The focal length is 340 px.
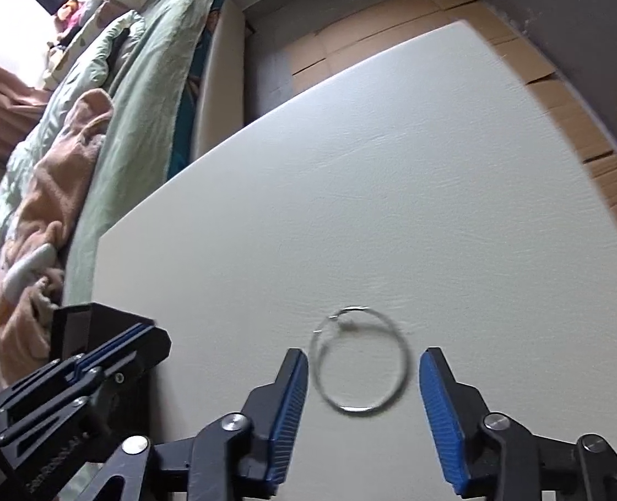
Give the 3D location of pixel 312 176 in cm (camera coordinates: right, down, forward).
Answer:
(0.2, -4.7, 21.1)

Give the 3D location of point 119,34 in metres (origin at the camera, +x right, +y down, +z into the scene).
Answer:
(-0.570, -0.621, 0.722)

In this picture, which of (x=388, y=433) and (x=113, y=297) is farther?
(x=113, y=297)

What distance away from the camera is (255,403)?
83 millimetres

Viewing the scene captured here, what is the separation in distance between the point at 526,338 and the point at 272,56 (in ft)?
4.424

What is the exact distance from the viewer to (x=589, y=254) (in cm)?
10.9

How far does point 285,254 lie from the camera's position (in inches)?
7.91

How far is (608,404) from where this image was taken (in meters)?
0.084

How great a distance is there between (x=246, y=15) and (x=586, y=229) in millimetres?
1736

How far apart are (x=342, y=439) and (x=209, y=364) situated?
10.3 cm

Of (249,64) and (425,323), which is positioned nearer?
(425,323)

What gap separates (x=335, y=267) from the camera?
0.179 m

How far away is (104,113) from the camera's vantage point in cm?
54.4

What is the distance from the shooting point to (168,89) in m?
0.623

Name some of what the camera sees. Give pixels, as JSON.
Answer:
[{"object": "silver hoop", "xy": [361, 368]}]

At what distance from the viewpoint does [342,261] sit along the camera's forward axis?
0.178m

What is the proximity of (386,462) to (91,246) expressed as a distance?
0.422 metres

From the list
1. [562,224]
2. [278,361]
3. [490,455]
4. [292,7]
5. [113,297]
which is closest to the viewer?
[490,455]
